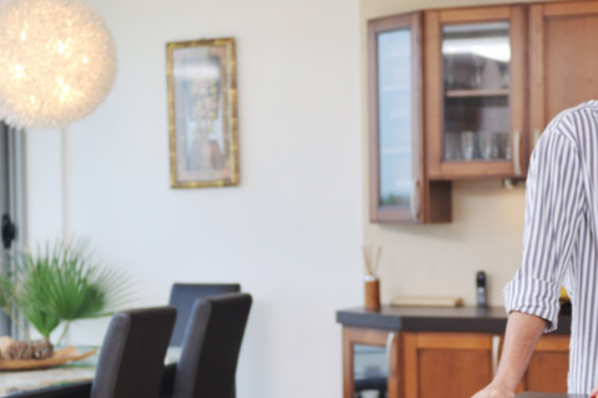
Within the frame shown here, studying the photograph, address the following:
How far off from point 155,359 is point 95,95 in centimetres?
117

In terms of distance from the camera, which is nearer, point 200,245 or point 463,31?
point 463,31

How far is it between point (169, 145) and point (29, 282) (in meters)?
1.15

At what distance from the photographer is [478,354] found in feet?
16.0

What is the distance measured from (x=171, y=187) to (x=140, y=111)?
0.45 m

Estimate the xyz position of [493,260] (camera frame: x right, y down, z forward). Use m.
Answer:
(0.92, 0.29, 5.38)

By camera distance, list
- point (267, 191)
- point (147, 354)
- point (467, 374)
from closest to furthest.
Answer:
point (147, 354), point (467, 374), point (267, 191)

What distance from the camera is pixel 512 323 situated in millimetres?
2340

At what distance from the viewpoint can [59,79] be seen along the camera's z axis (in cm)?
459

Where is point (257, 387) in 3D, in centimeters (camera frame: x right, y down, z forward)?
(-21, 95, 585)

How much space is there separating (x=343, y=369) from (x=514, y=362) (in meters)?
3.10

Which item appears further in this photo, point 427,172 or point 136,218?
point 136,218

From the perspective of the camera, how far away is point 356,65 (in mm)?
5656

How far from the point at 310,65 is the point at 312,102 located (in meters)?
0.19

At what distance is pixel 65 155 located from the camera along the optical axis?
645 cm

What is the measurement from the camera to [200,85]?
6030mm

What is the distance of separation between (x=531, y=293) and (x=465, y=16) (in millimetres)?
2966

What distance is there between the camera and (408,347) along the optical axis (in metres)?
4.99

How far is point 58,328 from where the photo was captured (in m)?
6.26

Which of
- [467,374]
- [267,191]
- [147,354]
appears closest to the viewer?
[147,354]

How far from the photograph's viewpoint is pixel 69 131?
6.41 m

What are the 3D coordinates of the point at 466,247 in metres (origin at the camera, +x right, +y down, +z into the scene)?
(0.79, 0.23, 5.44)
